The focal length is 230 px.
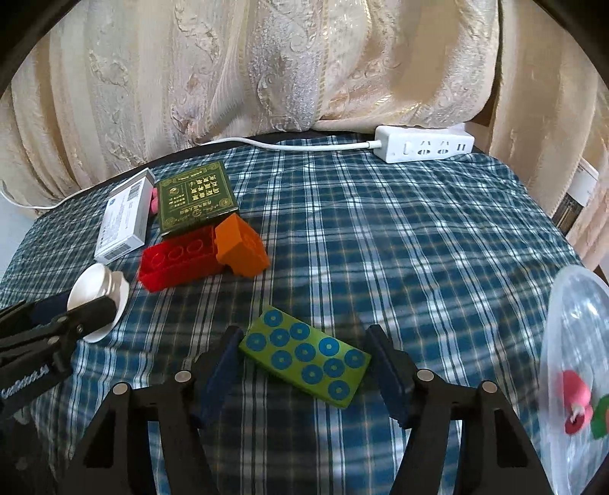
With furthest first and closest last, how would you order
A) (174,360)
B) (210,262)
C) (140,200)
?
(140,200) → (210,262) → (174,360)

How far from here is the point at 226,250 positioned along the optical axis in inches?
5.42

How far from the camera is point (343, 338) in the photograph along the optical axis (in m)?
0.129

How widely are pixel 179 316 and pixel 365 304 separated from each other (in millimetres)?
125

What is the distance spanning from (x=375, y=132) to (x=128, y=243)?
32.8 centimetres

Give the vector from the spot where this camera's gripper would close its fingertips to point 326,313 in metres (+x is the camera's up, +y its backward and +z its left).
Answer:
(0.009, -0.011, -0.011)

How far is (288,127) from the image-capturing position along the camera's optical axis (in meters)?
0.309

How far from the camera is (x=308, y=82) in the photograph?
0.227m

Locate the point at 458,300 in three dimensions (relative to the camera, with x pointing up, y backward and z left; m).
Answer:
(-0.023, -0.137, -0.106)

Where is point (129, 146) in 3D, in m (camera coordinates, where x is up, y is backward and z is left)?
(0.235, -0.313, 0.342)

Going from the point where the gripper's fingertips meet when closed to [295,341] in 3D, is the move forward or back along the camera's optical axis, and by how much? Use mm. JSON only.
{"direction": "back", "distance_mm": 21}

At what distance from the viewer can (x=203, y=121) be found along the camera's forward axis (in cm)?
30.0

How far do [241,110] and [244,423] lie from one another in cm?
37.9

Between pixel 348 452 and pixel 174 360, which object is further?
pixel 174 360

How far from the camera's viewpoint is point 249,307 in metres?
0.146

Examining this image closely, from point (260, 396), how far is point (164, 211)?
0.505ft

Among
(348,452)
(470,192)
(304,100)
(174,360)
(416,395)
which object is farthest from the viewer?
(304,100)

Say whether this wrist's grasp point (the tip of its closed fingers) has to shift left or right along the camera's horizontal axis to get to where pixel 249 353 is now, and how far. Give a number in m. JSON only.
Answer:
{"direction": "left", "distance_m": 0.028}

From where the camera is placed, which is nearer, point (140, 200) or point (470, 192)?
point (140, 200)

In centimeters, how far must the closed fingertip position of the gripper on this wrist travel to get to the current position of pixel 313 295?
2.8

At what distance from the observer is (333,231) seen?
187 millimetres

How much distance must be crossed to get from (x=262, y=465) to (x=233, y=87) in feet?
1.276

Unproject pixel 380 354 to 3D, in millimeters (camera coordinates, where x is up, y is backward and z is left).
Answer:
(-36, -90, -31)

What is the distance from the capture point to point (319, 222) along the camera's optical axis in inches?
7.63

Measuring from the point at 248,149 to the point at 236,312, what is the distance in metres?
0.271

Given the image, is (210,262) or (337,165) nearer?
(210,262)

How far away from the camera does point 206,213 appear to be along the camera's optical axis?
165 millimetres
